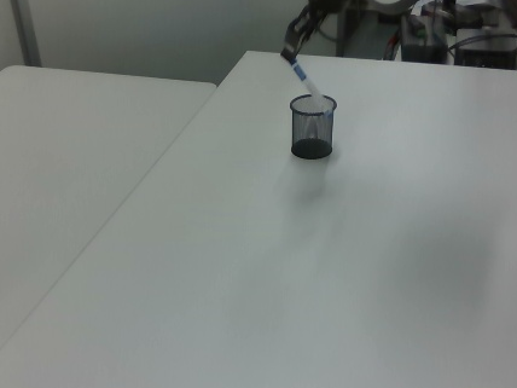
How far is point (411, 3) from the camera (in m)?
1.009
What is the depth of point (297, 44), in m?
1.236
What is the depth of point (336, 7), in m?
1.179
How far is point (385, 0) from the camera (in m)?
1.013
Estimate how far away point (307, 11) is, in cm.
119.7
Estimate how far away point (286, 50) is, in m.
1.281
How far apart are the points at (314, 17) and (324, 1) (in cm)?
3.2
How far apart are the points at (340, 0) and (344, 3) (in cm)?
1.3
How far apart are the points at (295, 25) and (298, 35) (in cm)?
1.7
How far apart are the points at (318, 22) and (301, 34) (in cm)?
4.4
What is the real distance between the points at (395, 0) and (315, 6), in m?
0.201
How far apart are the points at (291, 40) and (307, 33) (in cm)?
2.8
